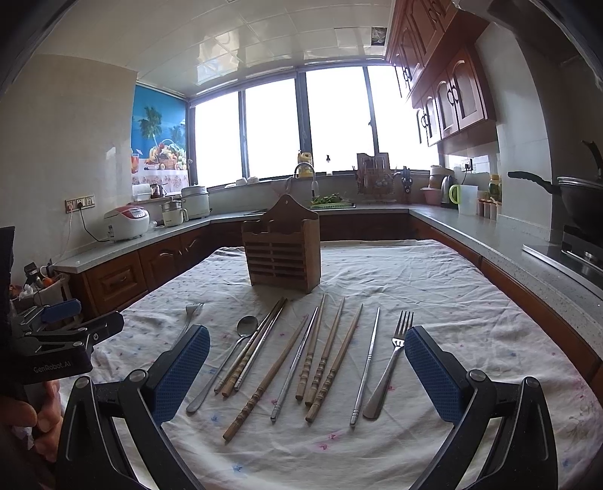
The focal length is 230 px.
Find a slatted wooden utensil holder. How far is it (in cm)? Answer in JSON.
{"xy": [281, 244], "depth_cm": 43.0}
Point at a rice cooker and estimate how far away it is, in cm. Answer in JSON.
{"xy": [126, 222], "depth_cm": 107.1}
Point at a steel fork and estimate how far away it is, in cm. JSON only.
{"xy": [373, 407], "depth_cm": 17.6}
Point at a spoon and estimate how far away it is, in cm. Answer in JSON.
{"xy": [248, 323], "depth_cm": 32.6}
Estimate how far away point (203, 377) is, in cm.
22.4
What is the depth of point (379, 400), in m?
0.184
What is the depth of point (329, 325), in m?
0.326
